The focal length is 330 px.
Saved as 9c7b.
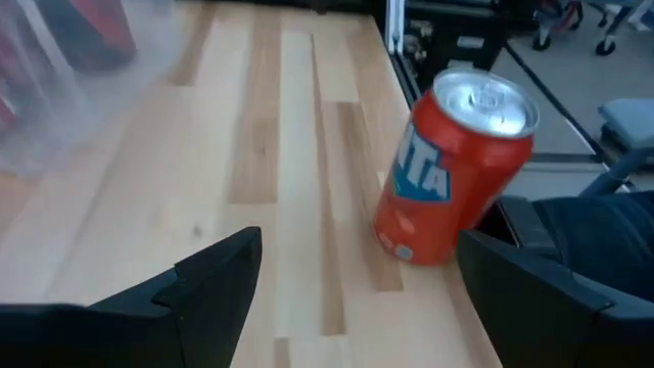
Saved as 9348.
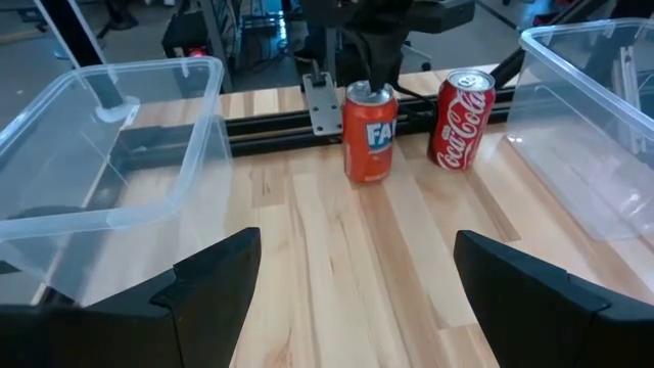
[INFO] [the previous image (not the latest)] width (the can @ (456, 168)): 6.3 centimetres.
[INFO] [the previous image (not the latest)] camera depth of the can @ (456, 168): 16.5 centimetres.
